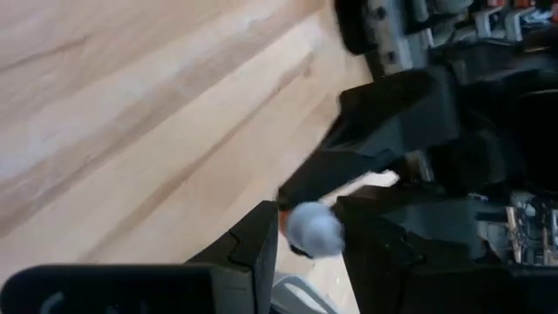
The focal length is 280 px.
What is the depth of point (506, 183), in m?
0.12
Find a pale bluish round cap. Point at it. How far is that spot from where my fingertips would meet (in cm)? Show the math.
Where the fingertips would meet: at (307, 206), depth ~ 10.9 cm
Pale bluish round cap: at (315, 228), depth ~ 9.1 cm
Forward = object depth - fingertip depth = 9.1 - 10.9 = -1.8 cm
Right of the fingertips ~ 0.1 cm
Down from the fingertips ~ 0.4 cm
Distance = sqrt(forward**2 + right**2 + down**2) = sqrt((-1.8)**2 + 0.1**2 + 0.4**2) = 1.8 cm
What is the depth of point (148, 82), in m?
0.21
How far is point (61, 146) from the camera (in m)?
0.17
